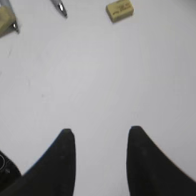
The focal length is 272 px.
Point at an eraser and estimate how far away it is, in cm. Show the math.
Position in the image: (120, 8)
Edges: (108, 14), (132, 4)
Size in the image = √((132 - 108)² + (14 - 4)²) = 26 px
True size ≈ 3.4 cm
Distance = focal length · true size / size in the image = 272 · 3.4 / 26 = 35.6 cm
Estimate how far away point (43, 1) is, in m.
0.36
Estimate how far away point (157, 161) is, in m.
0.09
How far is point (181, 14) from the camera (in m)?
0.37
